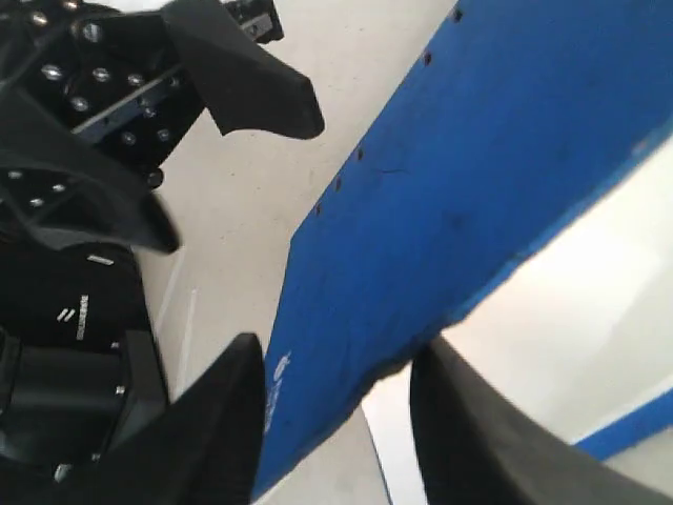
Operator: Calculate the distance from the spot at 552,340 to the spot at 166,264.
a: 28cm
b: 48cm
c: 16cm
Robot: b: 48cm
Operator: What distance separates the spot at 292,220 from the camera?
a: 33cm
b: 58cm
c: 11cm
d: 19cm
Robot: a: 33cm
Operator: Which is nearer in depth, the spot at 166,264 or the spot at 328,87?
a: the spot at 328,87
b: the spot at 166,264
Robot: a: the spot at 328,87
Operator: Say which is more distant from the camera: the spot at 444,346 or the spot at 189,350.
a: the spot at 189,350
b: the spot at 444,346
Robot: a: the spot at 189,350
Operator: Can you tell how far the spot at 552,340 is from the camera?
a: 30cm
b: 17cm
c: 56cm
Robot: b: 17cm
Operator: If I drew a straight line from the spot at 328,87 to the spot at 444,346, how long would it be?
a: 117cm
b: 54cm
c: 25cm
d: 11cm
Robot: c: 25cm
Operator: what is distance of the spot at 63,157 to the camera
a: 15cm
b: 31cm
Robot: a: 15cm
